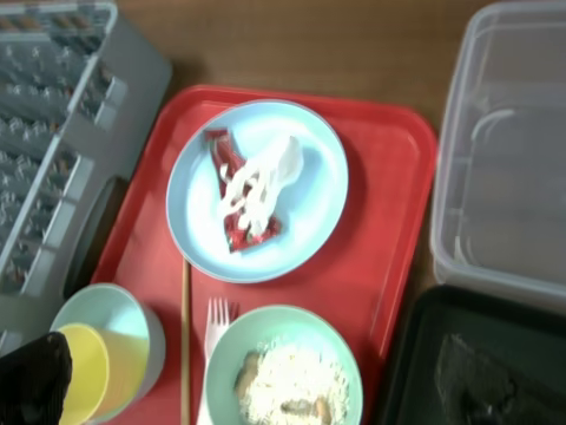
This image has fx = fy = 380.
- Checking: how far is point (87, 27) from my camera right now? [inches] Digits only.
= 16.9
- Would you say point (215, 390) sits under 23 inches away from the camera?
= Yes
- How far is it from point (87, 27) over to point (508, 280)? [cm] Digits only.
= 48.4
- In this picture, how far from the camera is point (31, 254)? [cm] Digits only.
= 35.2
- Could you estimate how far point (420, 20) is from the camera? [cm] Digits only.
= 39.5
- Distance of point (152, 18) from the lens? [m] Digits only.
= 0.514
